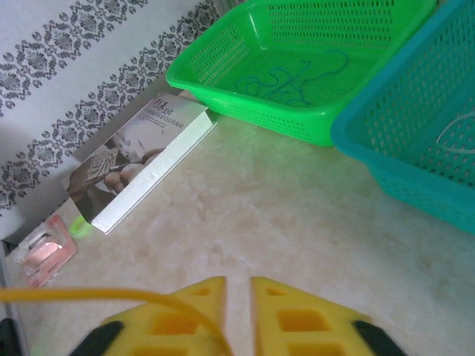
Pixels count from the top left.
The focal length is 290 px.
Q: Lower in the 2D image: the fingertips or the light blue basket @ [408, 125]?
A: The fingertips
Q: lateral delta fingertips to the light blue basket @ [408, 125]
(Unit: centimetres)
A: Right 19 centimetres
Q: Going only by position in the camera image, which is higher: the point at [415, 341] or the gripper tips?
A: The gripper tips
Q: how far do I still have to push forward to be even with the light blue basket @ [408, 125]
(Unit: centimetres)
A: Roughly 25 centimetres
